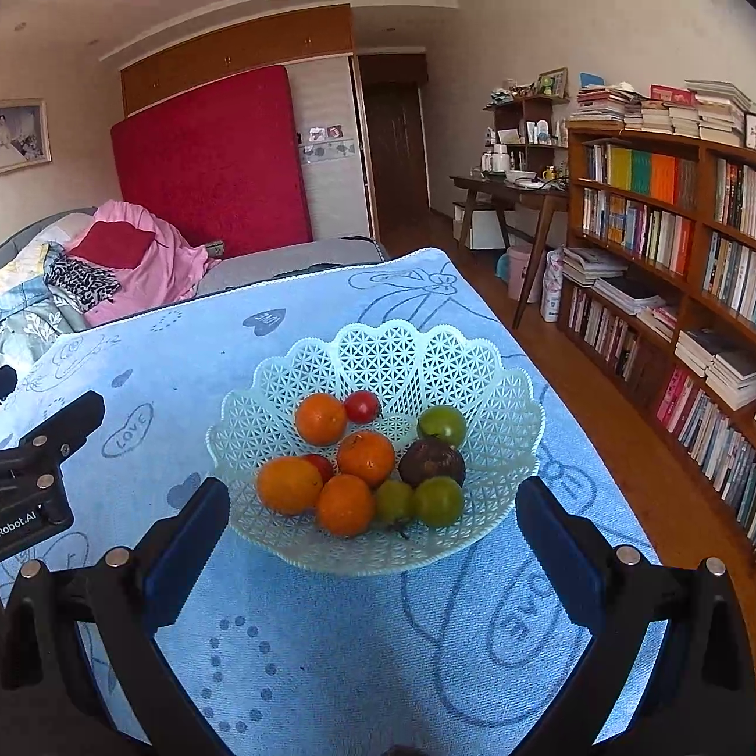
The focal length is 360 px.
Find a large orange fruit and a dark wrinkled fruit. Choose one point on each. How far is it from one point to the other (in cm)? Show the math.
Large orange fruit: pixel (345, 507), depth ~ 18.8 cm
Dark wrinkled fruit: pixel (430, 457), depth ~ 21.6 cm
Offset across the image ~ 5.5 cm
Depth offset = 21.6 - 18.8 = 2.8 cm
Total distance = sqrt(offset across the image**2 + depth offset**2) = sqrt(5.5**2 + 2.8**2) = 6.2 cm
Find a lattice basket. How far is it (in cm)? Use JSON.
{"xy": [417, 371], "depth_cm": 30.0}
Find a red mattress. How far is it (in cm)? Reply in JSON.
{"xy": [210, 159], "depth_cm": 246.7}
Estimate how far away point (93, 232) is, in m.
1.441
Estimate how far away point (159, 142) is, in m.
2.312
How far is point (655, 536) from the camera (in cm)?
75.3
